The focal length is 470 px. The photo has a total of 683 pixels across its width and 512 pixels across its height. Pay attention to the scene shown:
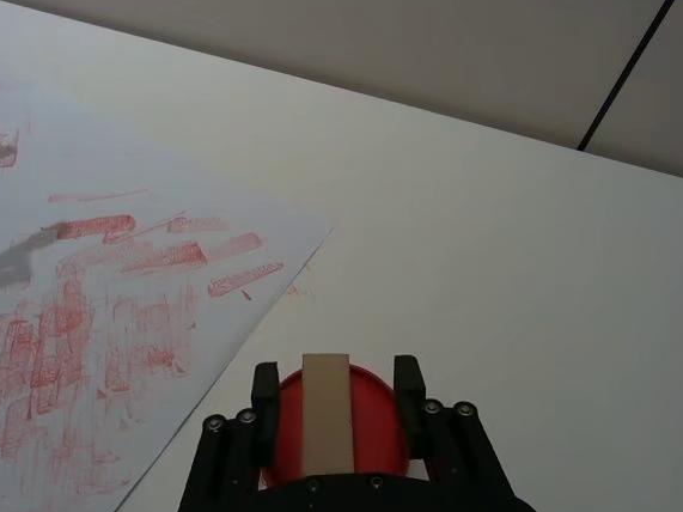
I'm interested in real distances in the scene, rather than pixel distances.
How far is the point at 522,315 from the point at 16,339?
25.4 cm

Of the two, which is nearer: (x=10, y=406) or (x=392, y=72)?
(x=10, y=406)

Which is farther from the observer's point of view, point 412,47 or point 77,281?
point 412,47

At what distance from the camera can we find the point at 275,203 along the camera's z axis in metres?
0.284

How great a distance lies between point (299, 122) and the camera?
0.328 m

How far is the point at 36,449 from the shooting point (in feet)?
0.630

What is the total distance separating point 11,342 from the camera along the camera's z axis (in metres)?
0.221

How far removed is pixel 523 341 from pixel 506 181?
111 millimetres

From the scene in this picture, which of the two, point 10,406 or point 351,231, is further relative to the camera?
point 351,231

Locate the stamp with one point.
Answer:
[327,412]

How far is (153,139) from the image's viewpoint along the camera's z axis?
30.9cm

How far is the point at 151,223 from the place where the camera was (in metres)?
0.270

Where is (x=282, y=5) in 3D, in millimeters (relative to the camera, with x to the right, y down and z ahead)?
(-42, -178, 330)

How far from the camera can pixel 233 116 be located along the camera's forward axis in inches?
12.92

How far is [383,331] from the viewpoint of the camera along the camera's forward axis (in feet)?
0.781

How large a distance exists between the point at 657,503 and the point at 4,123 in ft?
1.386

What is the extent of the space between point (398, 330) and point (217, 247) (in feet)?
0.361

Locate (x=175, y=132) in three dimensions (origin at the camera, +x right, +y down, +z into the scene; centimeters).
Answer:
(-11.2, -8.4, 31.4)
